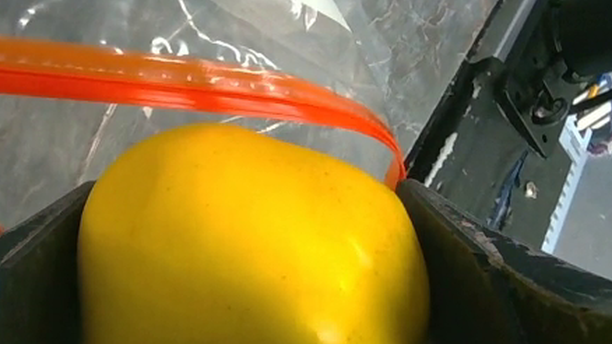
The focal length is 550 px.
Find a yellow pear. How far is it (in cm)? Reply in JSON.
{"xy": [255, 274], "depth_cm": 8.8}
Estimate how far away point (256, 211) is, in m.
0.094
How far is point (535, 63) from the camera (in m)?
0.392
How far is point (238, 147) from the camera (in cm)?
10.6
